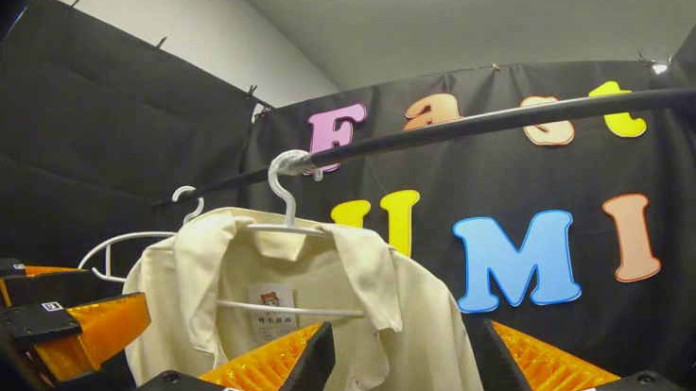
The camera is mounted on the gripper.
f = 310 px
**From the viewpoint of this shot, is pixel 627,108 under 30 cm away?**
yep

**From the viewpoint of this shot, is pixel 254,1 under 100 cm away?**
nope

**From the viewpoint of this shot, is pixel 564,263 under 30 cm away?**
nope

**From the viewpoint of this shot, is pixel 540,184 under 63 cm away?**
nope

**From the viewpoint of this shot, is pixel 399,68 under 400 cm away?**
yep

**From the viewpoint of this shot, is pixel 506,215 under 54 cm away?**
nope

